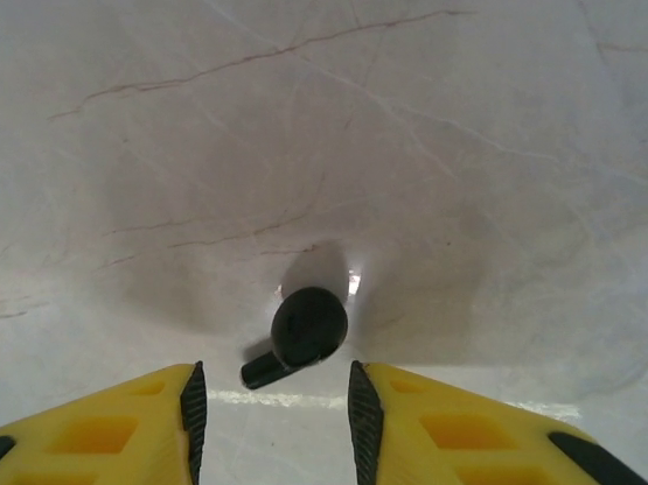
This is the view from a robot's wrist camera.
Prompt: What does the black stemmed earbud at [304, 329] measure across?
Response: My estimate is 0.4 in.

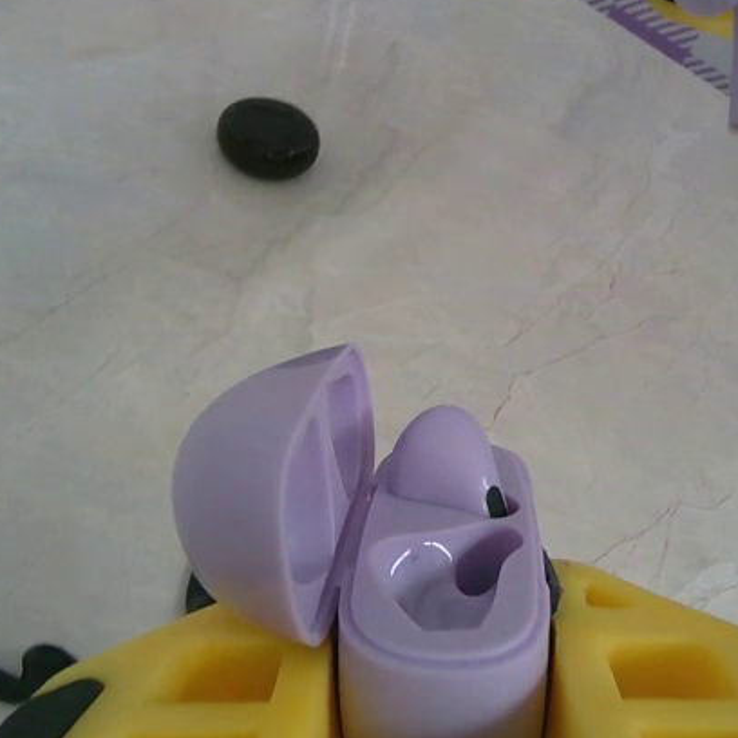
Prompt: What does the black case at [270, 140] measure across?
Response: My estimate is 1.9 in.

